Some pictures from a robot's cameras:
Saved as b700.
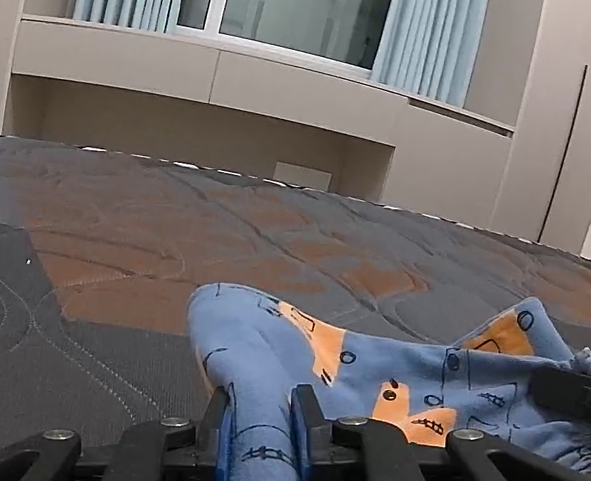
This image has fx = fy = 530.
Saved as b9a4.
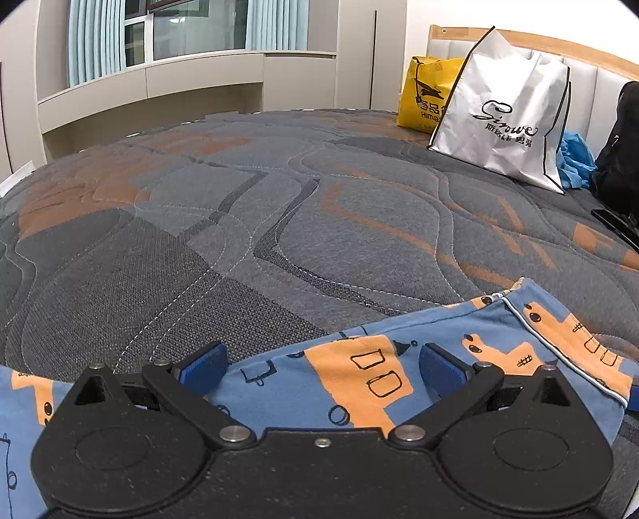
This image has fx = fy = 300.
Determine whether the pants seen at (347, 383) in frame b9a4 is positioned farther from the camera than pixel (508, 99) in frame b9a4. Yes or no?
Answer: No.
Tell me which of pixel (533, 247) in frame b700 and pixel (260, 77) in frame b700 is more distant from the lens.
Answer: Pixel (260, 77) in frame b700.
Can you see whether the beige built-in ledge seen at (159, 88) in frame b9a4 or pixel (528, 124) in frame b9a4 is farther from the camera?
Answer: The beige built-in ledge seen at (159, 88) in frame b9a4.
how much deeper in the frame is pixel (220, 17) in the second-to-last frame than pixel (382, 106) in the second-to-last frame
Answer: 0.43 m.
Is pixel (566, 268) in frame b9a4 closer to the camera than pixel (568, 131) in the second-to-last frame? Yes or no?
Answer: Yes.
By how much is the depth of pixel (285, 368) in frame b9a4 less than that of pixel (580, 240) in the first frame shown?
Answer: 1.97 m.
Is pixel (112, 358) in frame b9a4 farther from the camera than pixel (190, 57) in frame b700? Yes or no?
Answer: No.
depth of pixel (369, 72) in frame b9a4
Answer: 1.65 m.
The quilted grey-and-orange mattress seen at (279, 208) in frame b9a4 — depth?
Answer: 0.33 m.
